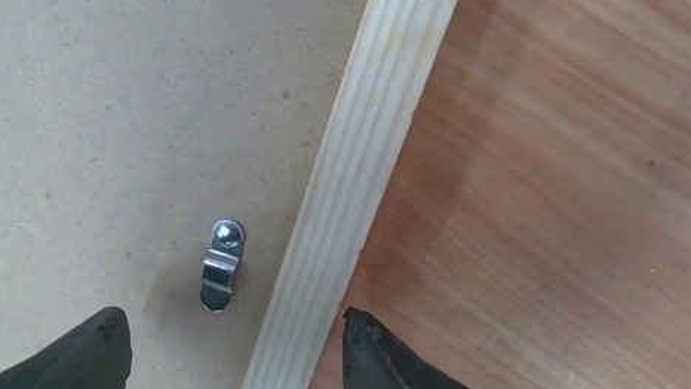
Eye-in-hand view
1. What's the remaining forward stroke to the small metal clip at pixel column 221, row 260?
It's 1.5 cm.
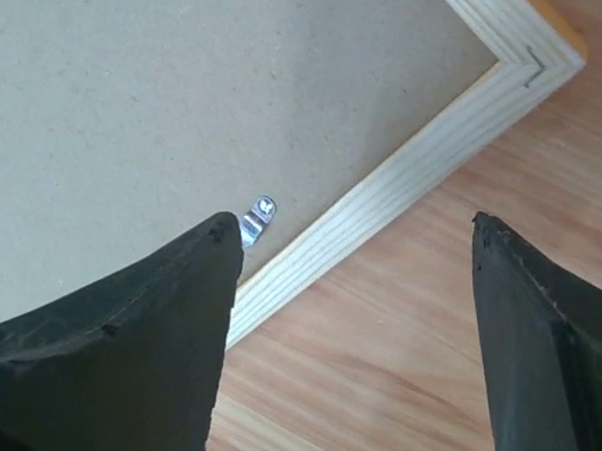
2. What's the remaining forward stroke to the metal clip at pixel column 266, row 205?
It's 4.0 cm.
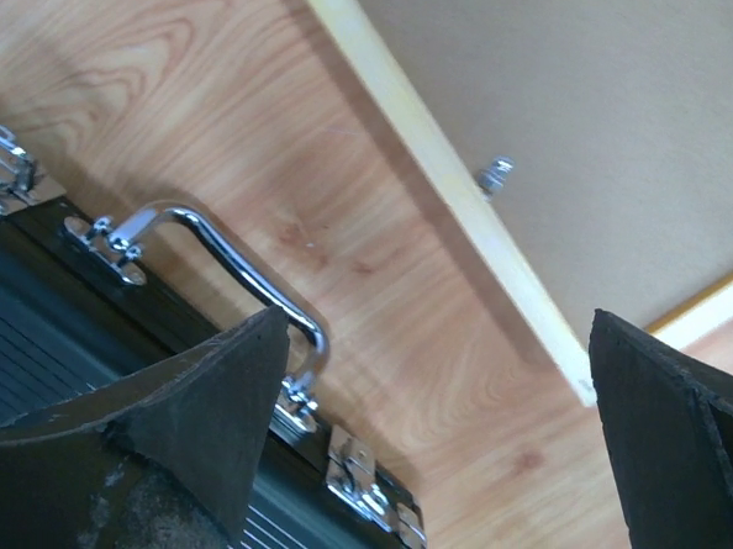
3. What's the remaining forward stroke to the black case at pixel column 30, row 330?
It's 1.2 cm.
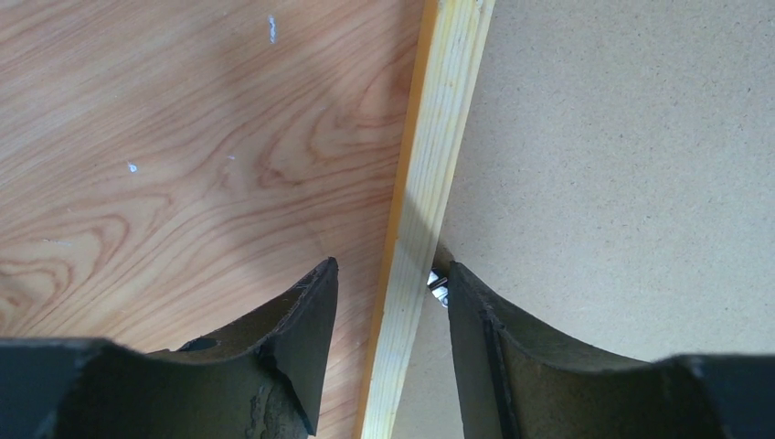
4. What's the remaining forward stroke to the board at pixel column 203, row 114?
It's 2.3 cm.
